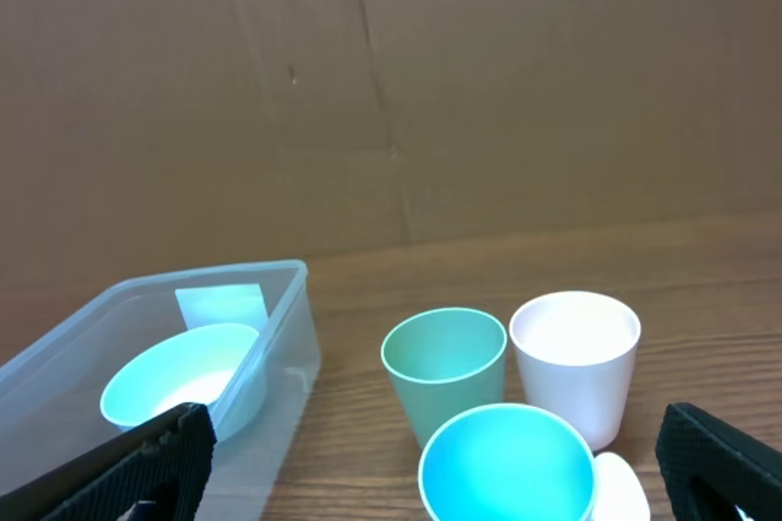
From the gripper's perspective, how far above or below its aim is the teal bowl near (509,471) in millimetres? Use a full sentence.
In the gripper's own frame, the teal bowl near (509,471)'s up/down displacement from the approach line is 130 mm down.
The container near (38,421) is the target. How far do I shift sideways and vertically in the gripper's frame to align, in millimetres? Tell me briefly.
Shift 271 mm to the left and 165 mm down.
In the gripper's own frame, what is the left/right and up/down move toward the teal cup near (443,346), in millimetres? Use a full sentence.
The gripper should go 9 mm to the right and 123 mm down.
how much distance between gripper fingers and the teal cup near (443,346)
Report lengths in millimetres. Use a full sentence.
Distance from the claw tips to the teal cup near (443,346) is estimated at 238 mm.
